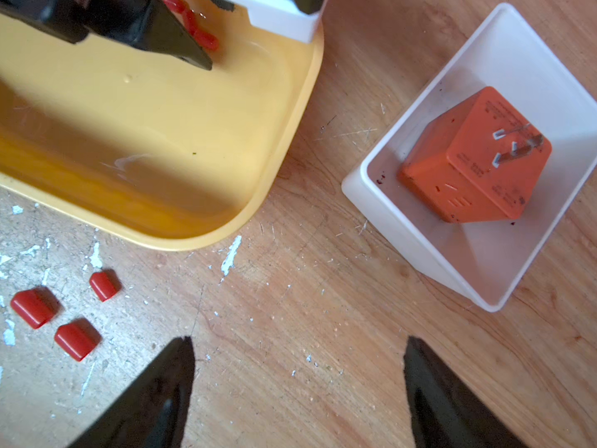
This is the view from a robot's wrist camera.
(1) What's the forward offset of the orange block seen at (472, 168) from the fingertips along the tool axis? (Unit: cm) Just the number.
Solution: 9.6
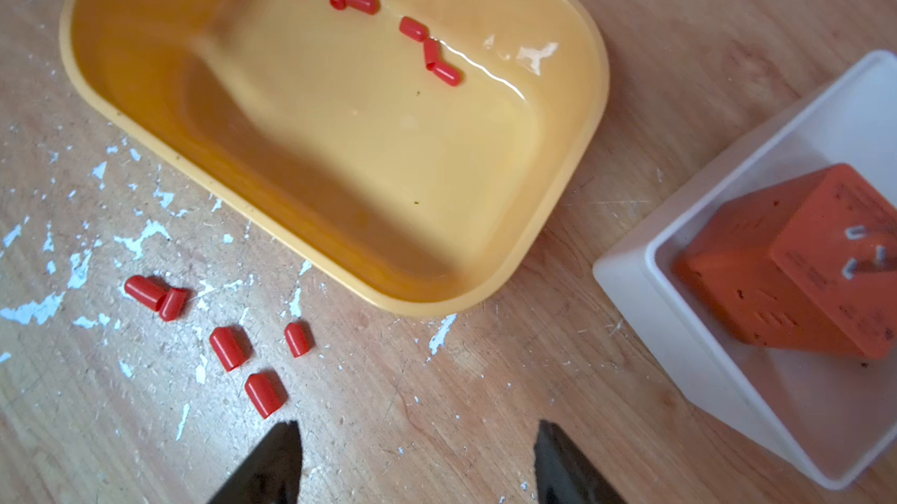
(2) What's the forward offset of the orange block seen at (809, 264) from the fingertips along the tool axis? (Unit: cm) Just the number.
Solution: 7.1
